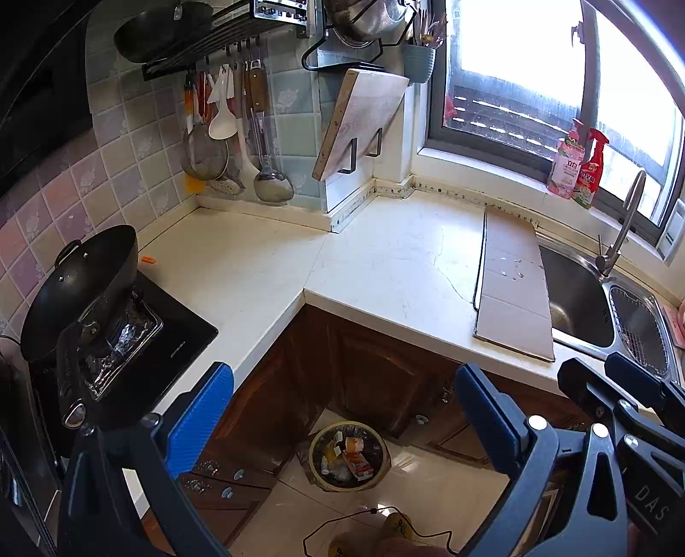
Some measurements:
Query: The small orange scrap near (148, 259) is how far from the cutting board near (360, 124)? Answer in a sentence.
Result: I get 62.8 centimetres.
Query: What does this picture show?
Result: It shows a kitchen corner with a pale countertop, a stove, a sink by a window, hanging utensils, and parts of a robot gripper in the foreground.
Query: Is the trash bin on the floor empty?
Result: No, it has trash inside.
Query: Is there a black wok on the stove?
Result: Yes, a black wok is sitting on the stove.
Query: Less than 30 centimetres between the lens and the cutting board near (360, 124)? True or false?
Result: false
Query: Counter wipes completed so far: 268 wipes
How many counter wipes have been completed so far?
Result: So far, 268 wipes have been completed.
